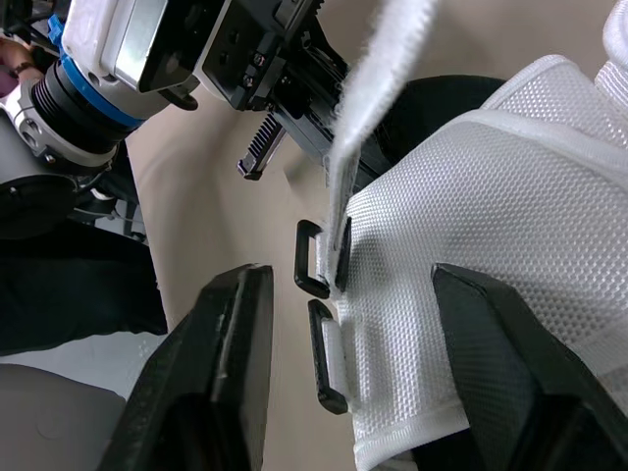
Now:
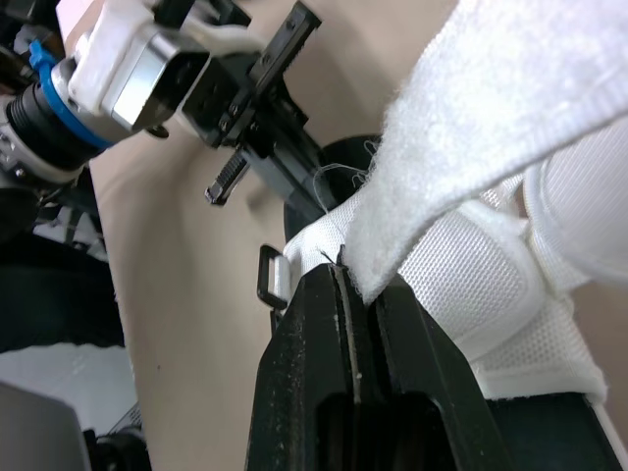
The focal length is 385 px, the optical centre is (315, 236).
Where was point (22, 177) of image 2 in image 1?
[52, 162]
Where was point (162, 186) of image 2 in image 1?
[197, 165]
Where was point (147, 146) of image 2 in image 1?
[180, 123]
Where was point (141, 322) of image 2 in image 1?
[183, 309]
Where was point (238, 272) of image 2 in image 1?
[280, 251]
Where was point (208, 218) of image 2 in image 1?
[245, 193]
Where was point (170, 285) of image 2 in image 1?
[209, 268]
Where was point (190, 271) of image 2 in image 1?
[229, 253]
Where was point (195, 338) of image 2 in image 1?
hidden
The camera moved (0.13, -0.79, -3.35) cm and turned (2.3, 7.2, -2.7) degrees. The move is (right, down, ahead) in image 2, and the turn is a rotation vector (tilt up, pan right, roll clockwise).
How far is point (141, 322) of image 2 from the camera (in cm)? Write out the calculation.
In image 1: (183, 309)
Lens distortion: small
Corrected for the turn = (183, 309) rotated by (-2.3, -7.2, 2.7) degrees = (121, 322)
Parallax in x = 121 - 141 = -20 px
Pixels from centre = 121 - 315 = -194 px
Depth = (focal length * move right - pixels from centre * move ahead) / parallax = (385 * 0.13 - (-194) * (-3.35)) / (-20) = (50.05 - 649.9) / (-20) = -599.85 / (-20) = 30.0 cm
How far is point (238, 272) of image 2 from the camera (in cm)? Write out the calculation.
In image 1: (280, 251)
Lens distortion: small
Corrected for the turn = (280, 251) rotated by (-2.3, -7.2, 2.7) degrees = (229, 264)
Parallax in x = 229 - 238 = -9 px, too small to triangulate
Depth ~ 26.4 cm
